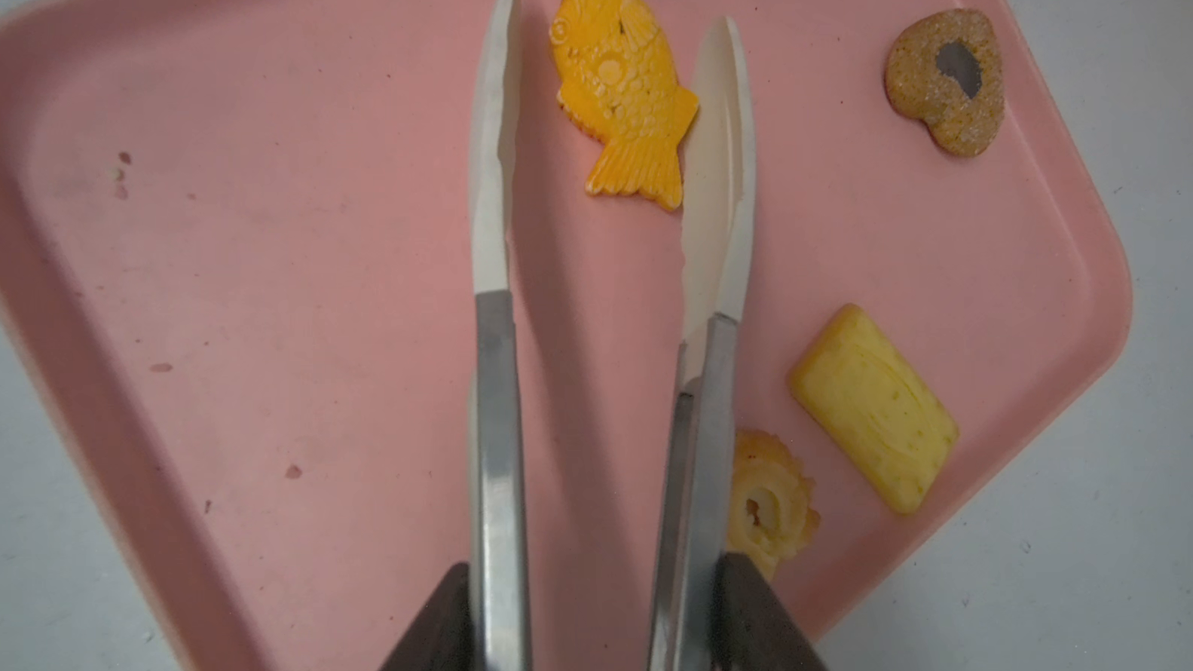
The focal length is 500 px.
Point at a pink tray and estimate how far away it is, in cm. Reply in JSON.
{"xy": [277, 223], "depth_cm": 13.2}
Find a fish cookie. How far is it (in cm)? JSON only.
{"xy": [619, 88], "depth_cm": 14.6}
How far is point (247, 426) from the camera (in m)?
0.124
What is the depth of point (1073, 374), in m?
0.189
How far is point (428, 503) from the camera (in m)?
0.129
